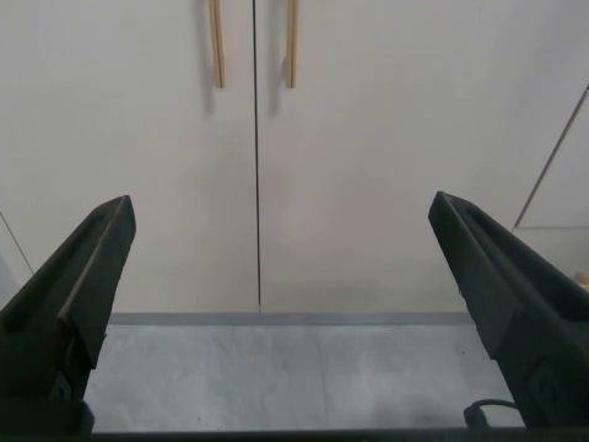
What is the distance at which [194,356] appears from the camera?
0.80 meters

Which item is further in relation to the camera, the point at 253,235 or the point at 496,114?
the point at 253,235

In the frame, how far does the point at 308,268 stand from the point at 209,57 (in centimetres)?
38.0

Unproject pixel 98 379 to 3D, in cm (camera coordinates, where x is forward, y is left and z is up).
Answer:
(75.0, 38.5, -31.3)

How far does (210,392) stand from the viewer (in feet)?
2.46

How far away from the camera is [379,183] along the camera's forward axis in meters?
0.59

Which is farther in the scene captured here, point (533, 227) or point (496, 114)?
point (533, 227)

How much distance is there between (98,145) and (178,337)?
1.526 ft

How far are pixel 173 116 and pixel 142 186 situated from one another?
4.86 inches

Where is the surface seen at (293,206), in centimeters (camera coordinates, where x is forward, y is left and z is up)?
(61.1, 0.3, 2.1)

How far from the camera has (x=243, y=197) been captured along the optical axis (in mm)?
593

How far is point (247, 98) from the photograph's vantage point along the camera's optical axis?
0.50 metres

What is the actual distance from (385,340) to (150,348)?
1.617ft

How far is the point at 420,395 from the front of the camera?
78.0 cm

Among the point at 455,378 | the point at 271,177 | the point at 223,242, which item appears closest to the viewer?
the point at 271,177

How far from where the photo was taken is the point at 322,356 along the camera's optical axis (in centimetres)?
82.4

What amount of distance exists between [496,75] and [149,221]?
50.8 centimetres

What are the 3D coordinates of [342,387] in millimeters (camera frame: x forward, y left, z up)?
(780, -91, -320)

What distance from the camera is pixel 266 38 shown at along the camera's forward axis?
455 millimetres

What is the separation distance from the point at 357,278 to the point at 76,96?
51.9cm

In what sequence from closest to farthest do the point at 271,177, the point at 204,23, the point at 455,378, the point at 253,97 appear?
1. the point at 204,23
2. the point at 253,97
3. the point at 271,177
4. the point at 455,378

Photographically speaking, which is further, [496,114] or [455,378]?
[455,378]

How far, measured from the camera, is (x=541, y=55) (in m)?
0.49
